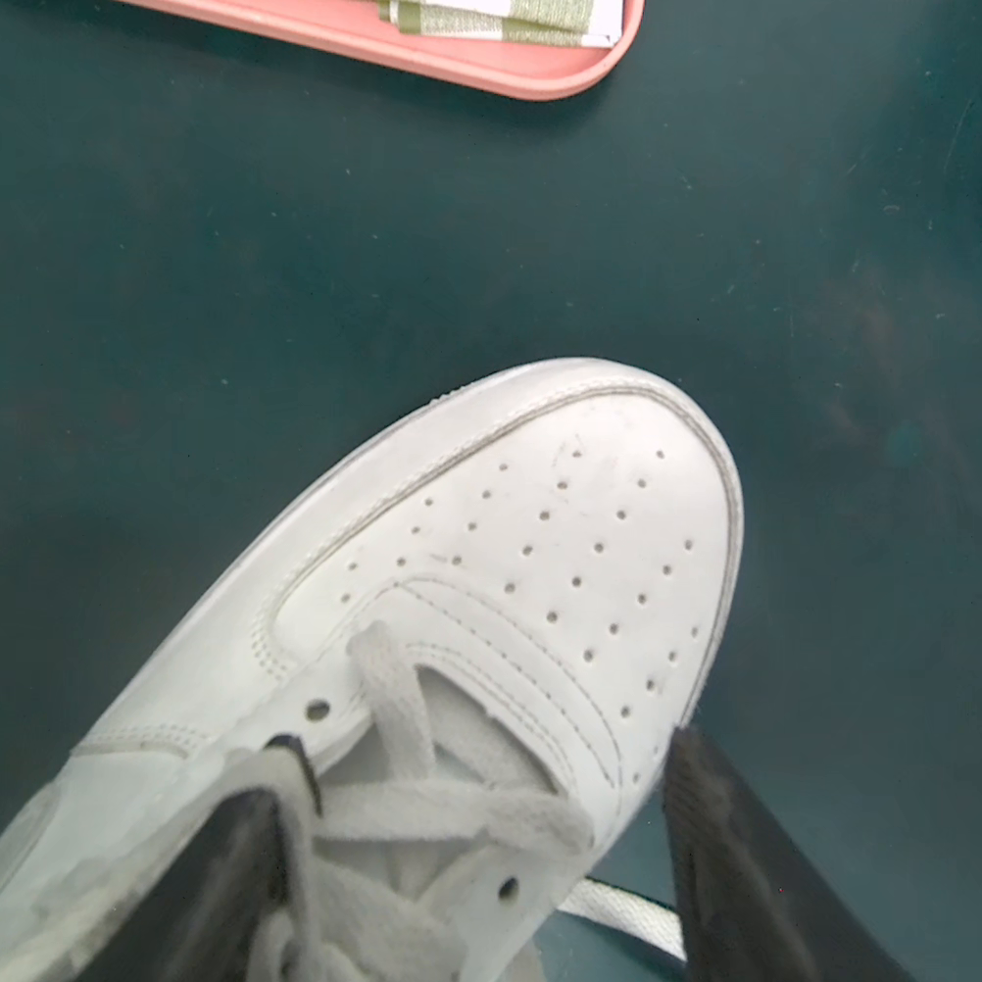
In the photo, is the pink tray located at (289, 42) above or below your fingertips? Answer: above
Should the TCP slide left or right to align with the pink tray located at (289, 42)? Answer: left
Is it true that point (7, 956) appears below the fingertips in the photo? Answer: yes
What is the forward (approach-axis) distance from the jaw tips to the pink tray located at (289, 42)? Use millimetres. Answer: 174
